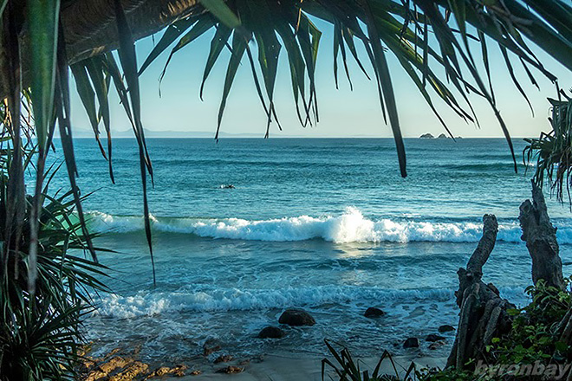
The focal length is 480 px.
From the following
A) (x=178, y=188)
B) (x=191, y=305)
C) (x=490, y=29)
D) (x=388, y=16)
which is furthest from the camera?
(x=178, y=188)

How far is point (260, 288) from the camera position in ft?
35.1

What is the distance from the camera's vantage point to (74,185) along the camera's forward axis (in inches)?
30.4

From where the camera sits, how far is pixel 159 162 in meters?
46.5

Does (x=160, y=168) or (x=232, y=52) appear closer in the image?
(x=232, y=52)

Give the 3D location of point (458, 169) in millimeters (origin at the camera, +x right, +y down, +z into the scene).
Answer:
(14642, -1807, 41031)

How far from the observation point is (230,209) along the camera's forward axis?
23.6 metres

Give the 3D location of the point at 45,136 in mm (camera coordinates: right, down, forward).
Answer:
(-282, -63, 564)

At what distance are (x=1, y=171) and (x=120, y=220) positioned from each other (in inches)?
707

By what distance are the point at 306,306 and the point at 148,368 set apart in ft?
12.5

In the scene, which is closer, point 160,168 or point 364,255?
point 364,255

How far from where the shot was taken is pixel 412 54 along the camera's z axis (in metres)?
1.15

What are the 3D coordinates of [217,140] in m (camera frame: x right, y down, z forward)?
(-0.18, -0.13, 1.23)

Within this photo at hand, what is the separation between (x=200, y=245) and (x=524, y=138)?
39.9 ft

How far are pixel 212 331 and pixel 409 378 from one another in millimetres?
5649

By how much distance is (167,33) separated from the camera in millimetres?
1229

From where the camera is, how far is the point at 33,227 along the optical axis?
0.62m

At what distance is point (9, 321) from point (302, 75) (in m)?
2.82

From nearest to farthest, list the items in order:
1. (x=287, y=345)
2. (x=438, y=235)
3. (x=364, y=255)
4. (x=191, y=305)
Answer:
1. (x=287, y=345)
2. (x=191, y=305)
3. (x=364, y=255)
4. (x=438, y=235)

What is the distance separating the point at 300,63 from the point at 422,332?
7.26 m

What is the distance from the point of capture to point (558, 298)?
3.11m

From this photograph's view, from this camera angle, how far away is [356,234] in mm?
17469

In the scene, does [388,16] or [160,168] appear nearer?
[388,16]
